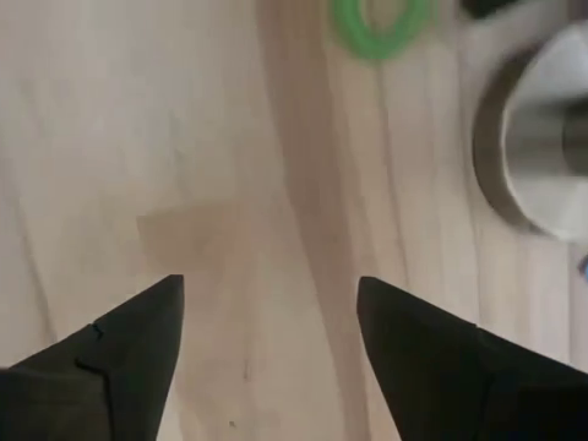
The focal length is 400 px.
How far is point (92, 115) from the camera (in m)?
0.161
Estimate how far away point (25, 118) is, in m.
0.158
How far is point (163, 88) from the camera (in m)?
0.163
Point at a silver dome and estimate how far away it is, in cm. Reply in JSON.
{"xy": [555, 135], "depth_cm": 17.0}
